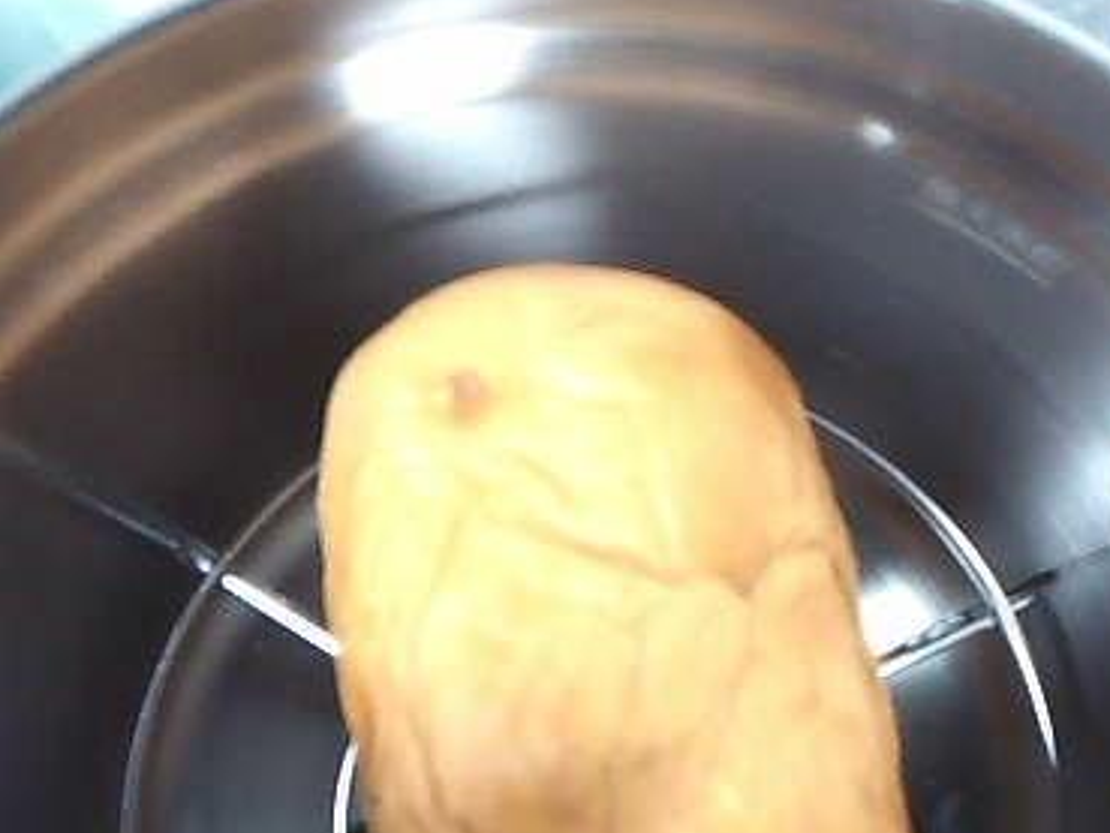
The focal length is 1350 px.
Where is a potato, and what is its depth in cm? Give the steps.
Position in the image: (609, 759)
Endpoints: (364, 813), (894, 720)
Size in the image = √((894 - 364)² + (813 - 720)²) = 538 px
Actual size ≈ 4.2 cm
Distance from the camera = focal length · actual size / size in the image = 1350 · 4.2 / 538 = 10.5 cm
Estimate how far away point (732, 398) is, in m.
0.109
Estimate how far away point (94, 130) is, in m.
0.110
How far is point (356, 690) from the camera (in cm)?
10.5
